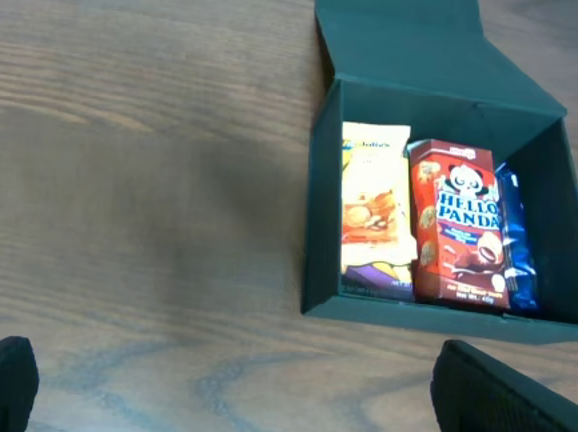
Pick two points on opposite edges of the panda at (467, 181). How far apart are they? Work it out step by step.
Real span: about 3.4 cm
Edge pixels: (450, 173), (487, 192)
Apparent span = sqrt((487 - 450)^2 + (192 - 173)^2) = 42 px
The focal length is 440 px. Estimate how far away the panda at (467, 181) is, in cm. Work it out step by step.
Depth = focal length * real span / apparent span = 440 * 3.4 / 42 = 35.6 cm
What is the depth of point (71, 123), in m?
0.399
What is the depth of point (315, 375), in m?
0.337
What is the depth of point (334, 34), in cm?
42.5
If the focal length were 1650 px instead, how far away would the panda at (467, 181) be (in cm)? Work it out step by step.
Depth = focal length * real span / apparent span = 1650 * 3.4 / 42 = 133.6 cm
